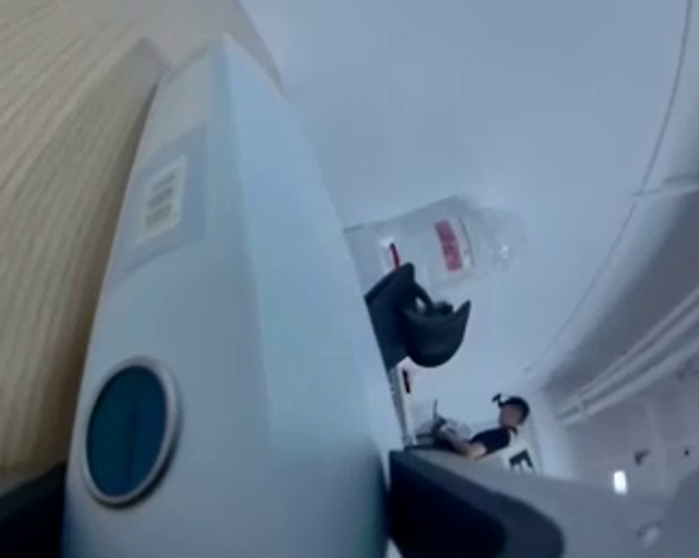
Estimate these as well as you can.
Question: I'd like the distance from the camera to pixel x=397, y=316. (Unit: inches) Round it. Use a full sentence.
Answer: The camera is separated from pixel x=397, y=316 by 36 inches.

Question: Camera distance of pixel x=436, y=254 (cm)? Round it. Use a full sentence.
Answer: The depth of pixel x=436, y=254 is 112 centimetres.

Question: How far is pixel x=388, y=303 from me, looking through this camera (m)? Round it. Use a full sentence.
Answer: The distance between the lens and pixel x=388, y=303 is 0.88 metres.

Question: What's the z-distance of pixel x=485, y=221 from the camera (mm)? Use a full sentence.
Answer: The z-distance from the camera to pixel x=485, y=221 is 1116 millimetres.

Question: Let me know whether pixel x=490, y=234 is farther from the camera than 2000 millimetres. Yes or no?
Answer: no

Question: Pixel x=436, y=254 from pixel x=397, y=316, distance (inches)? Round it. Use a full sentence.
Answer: Measured in 3D, the distance from pixel x=436, y=254 to pixel x=397, y=316 is 12 inches.

